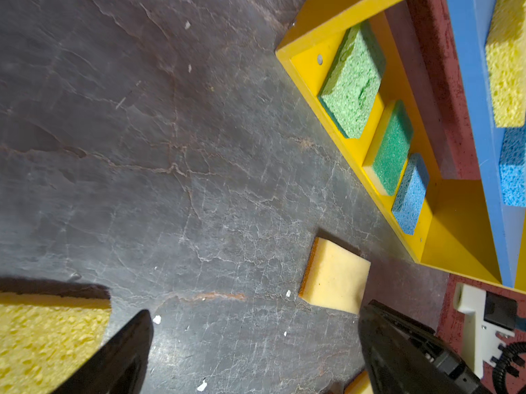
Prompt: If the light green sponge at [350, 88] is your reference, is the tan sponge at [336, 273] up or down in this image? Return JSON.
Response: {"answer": "down"}

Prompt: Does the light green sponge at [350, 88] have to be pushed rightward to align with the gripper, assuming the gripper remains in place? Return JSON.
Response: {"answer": false}

